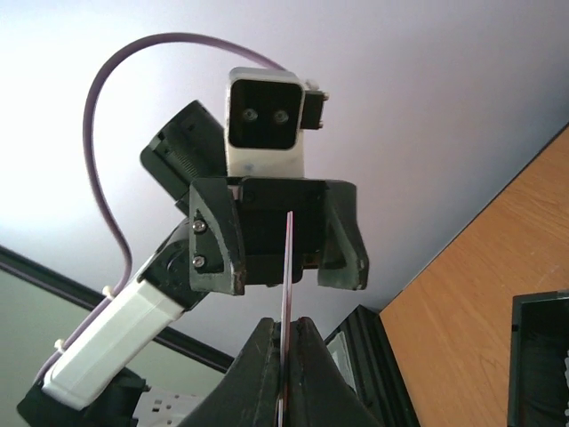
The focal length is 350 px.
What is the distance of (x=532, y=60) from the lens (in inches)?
21.05

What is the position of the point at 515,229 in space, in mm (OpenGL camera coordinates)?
(325, -24, -484)

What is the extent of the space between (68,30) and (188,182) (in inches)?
15.95

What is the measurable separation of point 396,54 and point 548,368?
450mm

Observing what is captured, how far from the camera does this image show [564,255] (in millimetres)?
406

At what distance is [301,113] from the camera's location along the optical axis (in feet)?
0.685

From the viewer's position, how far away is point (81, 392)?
35.7 centimetres

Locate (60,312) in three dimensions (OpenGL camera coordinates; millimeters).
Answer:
(-451, -204, -695)

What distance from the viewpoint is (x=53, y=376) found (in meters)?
0.350

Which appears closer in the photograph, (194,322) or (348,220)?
(348,220)

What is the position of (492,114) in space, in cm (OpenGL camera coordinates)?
(34.3, 16.1, -56.9)

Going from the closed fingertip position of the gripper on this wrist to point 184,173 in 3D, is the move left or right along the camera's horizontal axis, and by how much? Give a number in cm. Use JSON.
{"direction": "left", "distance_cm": 8.2}

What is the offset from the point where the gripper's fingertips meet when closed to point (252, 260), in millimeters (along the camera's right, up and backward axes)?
(-21, 3, -121)

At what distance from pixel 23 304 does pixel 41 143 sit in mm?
339

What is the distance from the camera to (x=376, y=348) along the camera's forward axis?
612mm

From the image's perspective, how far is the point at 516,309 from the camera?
1.103 feet

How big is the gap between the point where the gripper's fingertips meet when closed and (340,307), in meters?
0.672

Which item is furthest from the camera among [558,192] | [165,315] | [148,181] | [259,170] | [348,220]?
[148,181]

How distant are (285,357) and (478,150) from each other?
2.081 ft

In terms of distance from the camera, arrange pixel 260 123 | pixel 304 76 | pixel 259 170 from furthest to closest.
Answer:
pixel 304 76, pixel 259 170, pixel 260 123

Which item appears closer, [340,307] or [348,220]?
[348,220]

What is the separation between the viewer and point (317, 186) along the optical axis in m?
0.216

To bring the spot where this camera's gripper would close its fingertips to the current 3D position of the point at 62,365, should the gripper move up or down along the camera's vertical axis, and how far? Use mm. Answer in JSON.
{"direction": "down", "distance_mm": 124}

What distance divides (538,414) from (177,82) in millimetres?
586

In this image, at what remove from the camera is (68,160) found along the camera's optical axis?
58.8cm

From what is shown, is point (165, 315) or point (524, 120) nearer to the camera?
point (165, 315)

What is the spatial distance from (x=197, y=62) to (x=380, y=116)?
11.82 inches
